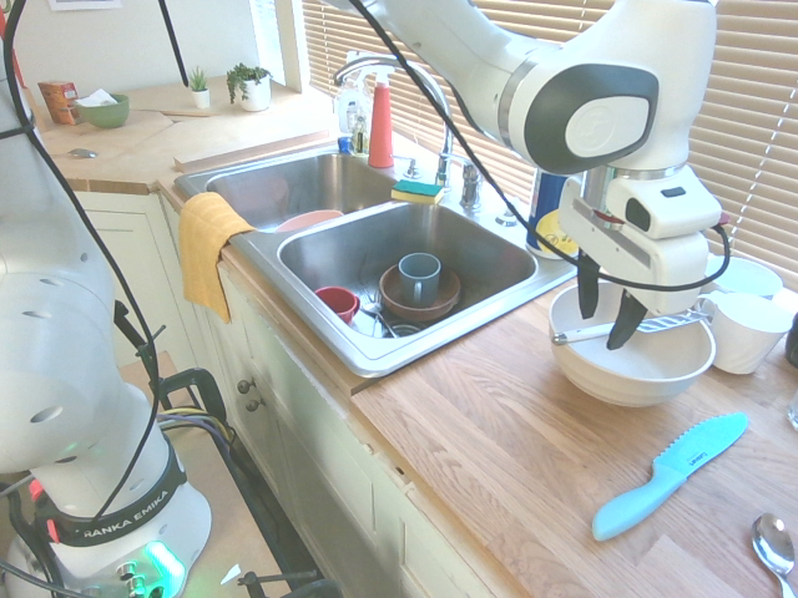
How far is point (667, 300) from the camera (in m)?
0.435
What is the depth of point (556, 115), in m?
0.364
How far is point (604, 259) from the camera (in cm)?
52.0
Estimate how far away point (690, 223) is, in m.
0.407
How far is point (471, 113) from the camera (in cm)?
47.2
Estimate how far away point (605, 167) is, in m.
0.443
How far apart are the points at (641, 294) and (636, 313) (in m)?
0.042
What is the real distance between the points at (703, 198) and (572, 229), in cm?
16.3
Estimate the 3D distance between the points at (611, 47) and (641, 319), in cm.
27.6
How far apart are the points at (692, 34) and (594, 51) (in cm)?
7.5
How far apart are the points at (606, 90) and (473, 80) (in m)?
0.136
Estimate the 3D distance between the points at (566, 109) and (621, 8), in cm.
9.5
